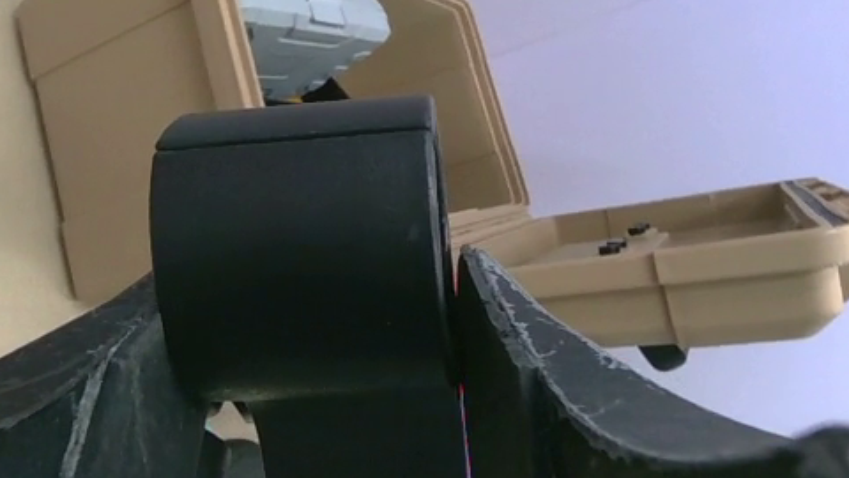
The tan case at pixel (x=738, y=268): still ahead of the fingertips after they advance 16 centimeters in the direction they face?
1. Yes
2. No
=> 2
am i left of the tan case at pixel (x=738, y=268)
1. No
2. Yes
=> 2
